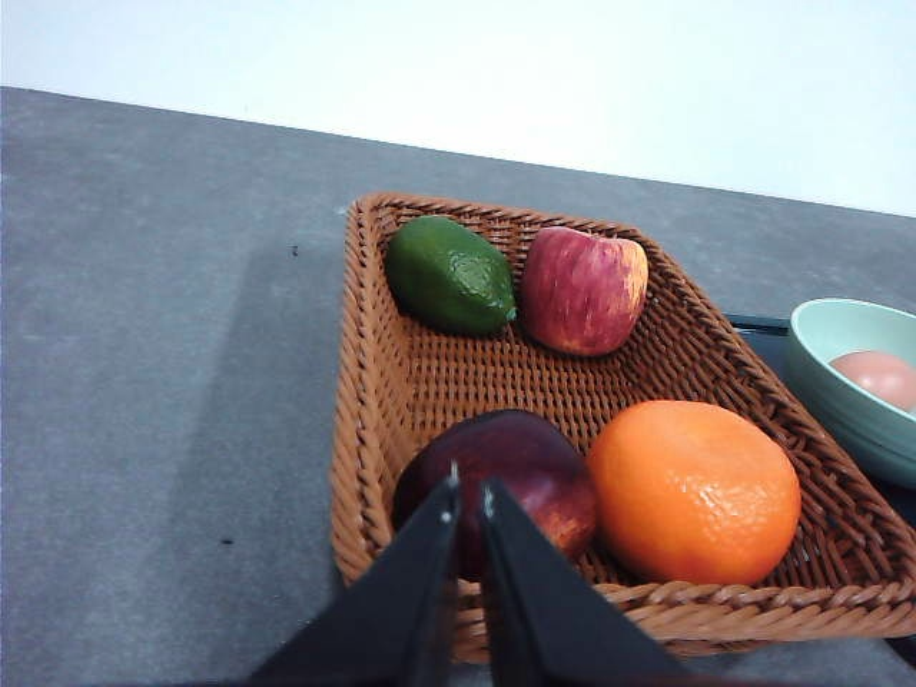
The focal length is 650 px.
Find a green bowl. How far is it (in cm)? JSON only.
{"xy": [852, 390], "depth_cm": 31.5}
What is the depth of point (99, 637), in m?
0.205
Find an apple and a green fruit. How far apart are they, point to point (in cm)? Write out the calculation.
Apple: pixel (584, 291), depth ≈ 34.0 cm
Green fruit: pixel (450, 272), depth ≈ 34.8 cm
Gap in the image plane ≈ 7.2 cm
Depth gap = 34.8 - 34.0 = 0.8 cm
Total distance = √(gap in the image plane² + depth gap²) = √(7.2² + 0.8²) = 7.2 cm
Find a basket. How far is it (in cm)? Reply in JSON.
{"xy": [364, 428], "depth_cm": 21.6}
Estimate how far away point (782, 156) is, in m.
0.789
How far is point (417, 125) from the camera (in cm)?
70.5
